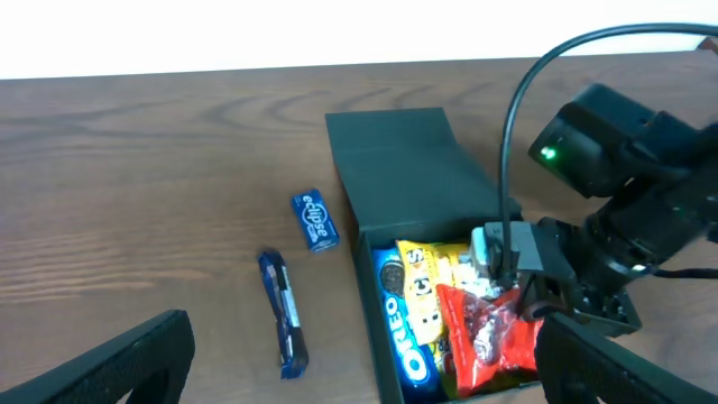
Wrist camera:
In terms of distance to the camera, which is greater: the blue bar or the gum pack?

the gum pack

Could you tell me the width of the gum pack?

0.038 m

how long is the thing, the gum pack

0.080 m

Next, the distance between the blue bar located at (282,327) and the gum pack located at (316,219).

0.135 m

